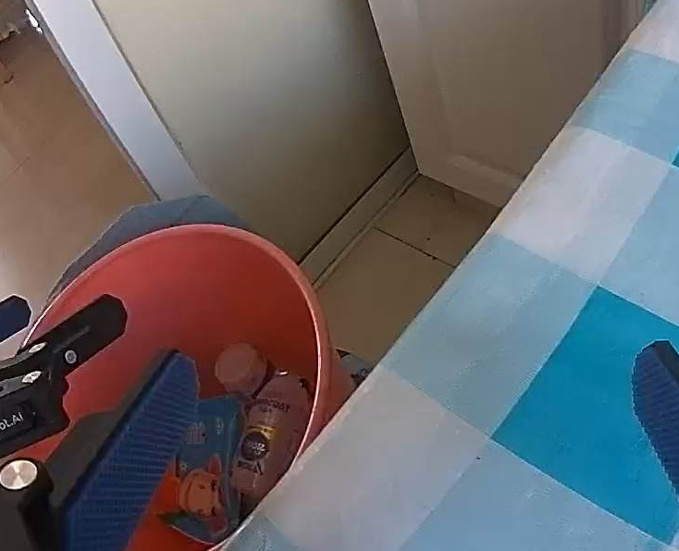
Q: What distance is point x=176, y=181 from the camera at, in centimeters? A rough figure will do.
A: Around 63cm.
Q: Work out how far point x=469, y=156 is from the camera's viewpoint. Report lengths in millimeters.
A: Depth: 740mm.
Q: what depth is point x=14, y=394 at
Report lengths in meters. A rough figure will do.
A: Point x=14, y=394 sits about 0.16m away.
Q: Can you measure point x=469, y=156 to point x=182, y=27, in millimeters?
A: About 407mm, straight-line.
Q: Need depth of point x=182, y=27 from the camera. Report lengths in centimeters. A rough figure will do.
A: Roughly 58cm from the viewpoint.
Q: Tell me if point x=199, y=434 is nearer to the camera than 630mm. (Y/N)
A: Y
